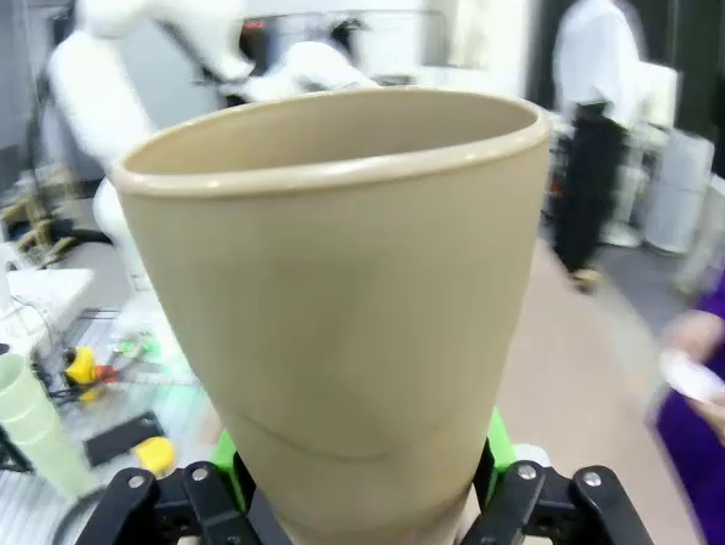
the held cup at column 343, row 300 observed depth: 6 centimetres
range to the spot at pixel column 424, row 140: 11 centimetres
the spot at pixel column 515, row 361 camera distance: 60 centimetres
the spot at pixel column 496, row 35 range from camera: 352 centimetres
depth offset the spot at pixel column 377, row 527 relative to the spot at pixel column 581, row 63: -175 centimetres
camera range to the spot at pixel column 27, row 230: 249 centimetres
